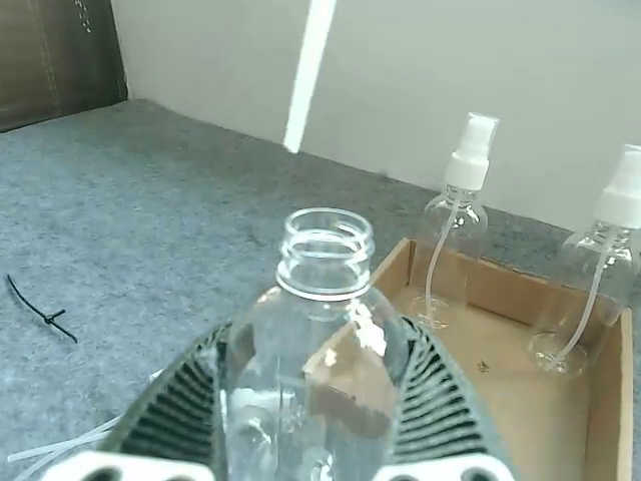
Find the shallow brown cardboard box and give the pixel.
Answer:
[501,285]

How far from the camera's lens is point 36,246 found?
387mm

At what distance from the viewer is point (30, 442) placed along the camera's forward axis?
23.9cm

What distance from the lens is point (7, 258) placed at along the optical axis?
37.1 cm

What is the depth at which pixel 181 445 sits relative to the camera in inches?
3.22

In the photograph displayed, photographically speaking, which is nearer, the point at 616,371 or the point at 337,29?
the point at 616,371

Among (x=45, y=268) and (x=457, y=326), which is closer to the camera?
(x=457, y=326)

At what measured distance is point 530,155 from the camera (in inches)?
17.07

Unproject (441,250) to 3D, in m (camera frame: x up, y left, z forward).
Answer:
(-0.006, -0.071, 0.292)

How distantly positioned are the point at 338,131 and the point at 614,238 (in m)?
0.355

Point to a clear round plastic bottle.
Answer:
(325,251)

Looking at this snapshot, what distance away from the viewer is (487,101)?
43.3cm

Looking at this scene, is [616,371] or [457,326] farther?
[457,326]

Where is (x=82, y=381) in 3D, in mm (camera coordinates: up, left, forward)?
(-84, 150, 273)

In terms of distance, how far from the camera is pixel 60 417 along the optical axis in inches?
9.95

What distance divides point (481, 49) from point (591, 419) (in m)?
0.319

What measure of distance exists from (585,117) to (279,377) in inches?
15.78

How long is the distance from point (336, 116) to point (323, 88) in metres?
0.035

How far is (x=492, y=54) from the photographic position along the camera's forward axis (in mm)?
413

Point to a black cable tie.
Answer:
[40,314]
